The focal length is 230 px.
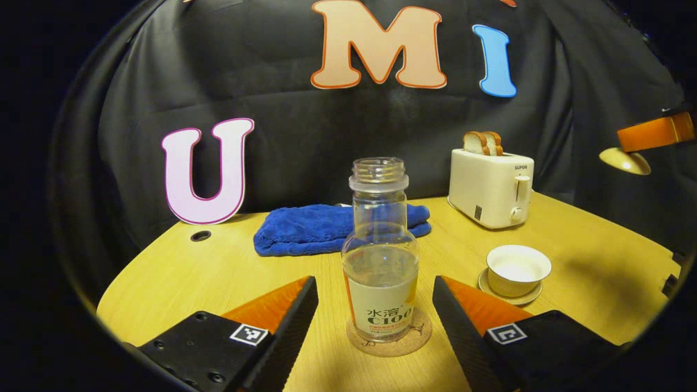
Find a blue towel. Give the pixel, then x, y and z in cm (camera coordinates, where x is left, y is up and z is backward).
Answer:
[320,228], at (5.0, -6.5, -38.7)

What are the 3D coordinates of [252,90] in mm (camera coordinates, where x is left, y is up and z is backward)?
(233, 272, -430)

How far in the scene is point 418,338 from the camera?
156 mm

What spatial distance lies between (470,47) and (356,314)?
712 mm

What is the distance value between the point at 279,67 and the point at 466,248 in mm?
571

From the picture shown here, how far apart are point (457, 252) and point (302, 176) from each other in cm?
39.0

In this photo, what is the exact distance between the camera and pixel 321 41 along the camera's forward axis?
1.318ft

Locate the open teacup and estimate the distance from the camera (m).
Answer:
(518, 270), 0.195 m

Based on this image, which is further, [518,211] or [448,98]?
[448,98]

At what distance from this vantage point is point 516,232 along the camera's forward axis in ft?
1.099

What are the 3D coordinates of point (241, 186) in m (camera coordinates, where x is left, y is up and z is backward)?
(0.251, 0.023, -0.475)

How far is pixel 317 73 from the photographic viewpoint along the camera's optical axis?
0.427m

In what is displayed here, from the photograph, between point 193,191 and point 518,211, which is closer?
point 518,211

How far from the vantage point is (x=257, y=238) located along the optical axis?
346 millimetres

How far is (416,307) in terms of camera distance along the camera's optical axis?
0.666 feet

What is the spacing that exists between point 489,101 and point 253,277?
71.1 cm

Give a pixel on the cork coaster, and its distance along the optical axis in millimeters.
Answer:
(390, 348), 149 millimeters

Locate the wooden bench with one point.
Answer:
(222, 274)

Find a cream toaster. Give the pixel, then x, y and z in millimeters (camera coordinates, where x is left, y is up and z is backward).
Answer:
(492, 185), at (-257, 19, -337)

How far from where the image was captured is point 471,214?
15.65 inches

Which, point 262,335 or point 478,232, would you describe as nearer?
point 262,335

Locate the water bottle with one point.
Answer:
[380, 260]

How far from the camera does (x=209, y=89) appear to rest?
1.352 ft
